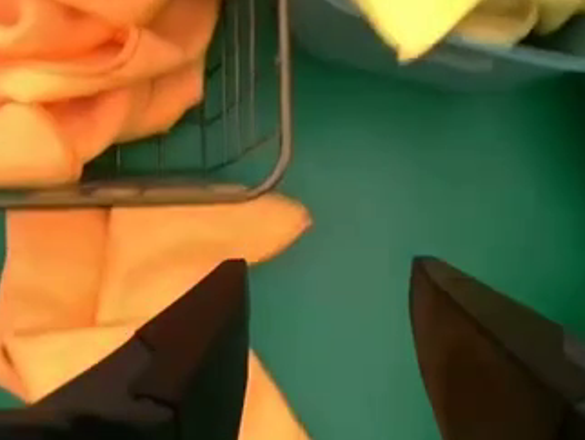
Input: Would the fingers be to the right of the orange towel located at (117, 297) in this picture?
1. Yes
2. No
Output: 1
Input: Which way across the photo must the teal tub located at (473, 42) be dragged so that it reaches the orange towel located at (117, 297)? Pick right or left.
1. left
2. right
Output: 1
Input: Toward the orange towel located at (117, 297) in the image: is the teal tub located at (473, 42) moved up or down?
1. up
2. down
Output: 2
